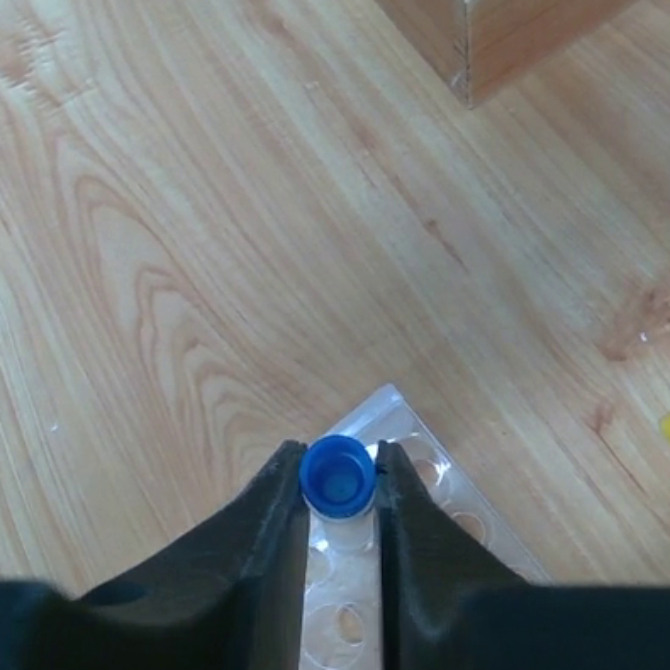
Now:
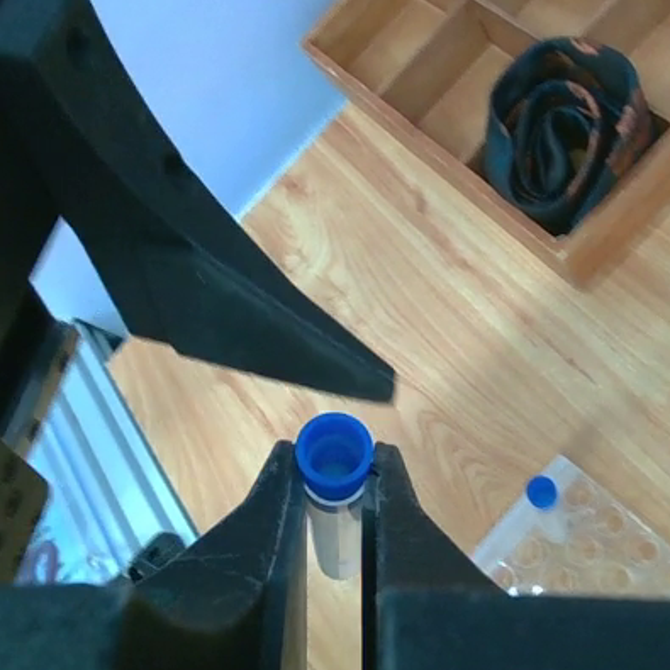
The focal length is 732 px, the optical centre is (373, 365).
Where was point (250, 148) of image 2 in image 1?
out of view
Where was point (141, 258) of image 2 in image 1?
moved
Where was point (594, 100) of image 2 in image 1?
out of view
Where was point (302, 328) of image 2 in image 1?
moved
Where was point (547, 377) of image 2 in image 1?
[383, 245]
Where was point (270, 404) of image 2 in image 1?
out of view
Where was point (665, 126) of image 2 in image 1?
out of view
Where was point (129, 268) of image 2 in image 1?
moved
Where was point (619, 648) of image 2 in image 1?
on the gripper
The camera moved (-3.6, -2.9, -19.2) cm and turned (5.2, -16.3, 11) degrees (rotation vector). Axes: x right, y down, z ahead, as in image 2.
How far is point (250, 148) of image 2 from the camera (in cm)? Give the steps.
In image 1: out of view, so can't triangulate
Estimated depth ≈ 56.2 cm
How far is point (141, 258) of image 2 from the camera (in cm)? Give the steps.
In image 1: it moved, so can't triangulate
Estimated depth ≈ 16.9 cm
